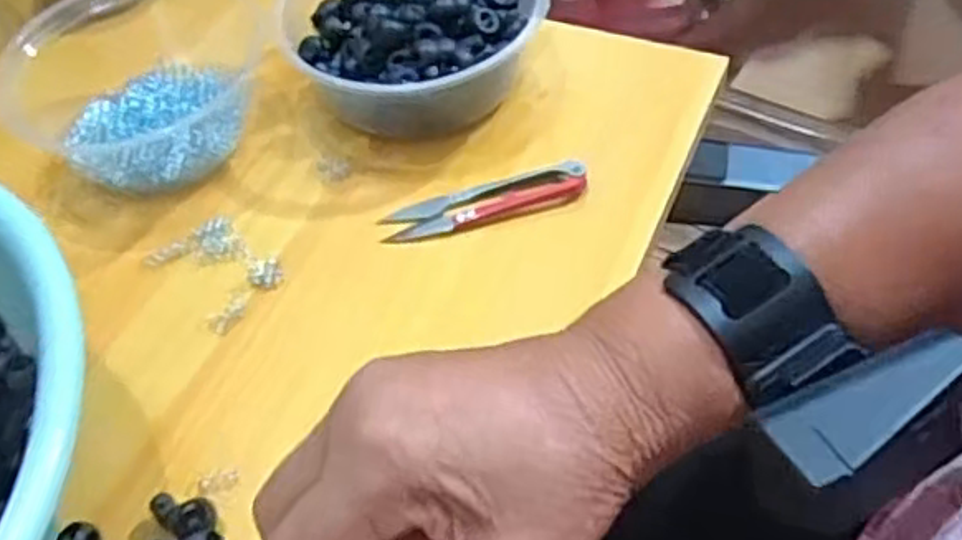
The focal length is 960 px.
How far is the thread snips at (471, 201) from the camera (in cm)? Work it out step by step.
Edges: (378, 224), (585, 168)
Actual size ≈ 10.5 cm
Apparent size = √((585 − 378)² + (224 − 168)²) = 214 px
Distance from the camera = focal length × actual size / apparent size = 960 × 10.5 / 214 = 47.1 cm
